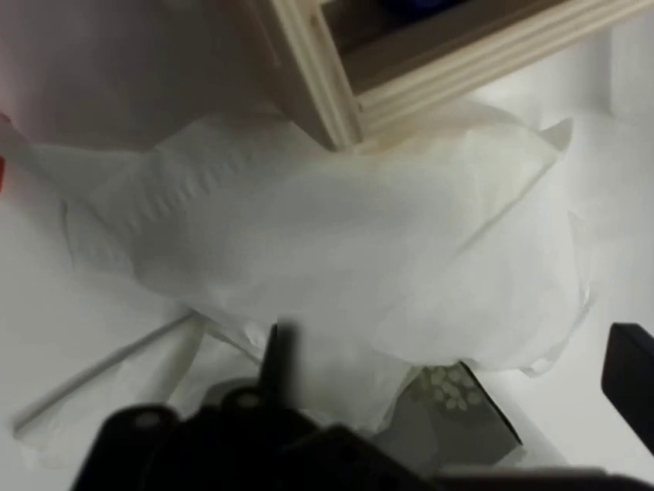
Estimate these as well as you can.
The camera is 26.3 cm above the tabletop.
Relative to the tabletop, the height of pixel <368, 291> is 6.0 cm.
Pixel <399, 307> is 6.2 cm above the tabletop.
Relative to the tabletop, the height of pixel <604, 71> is 0.0 cm.
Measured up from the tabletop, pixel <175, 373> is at 1.7 cm.
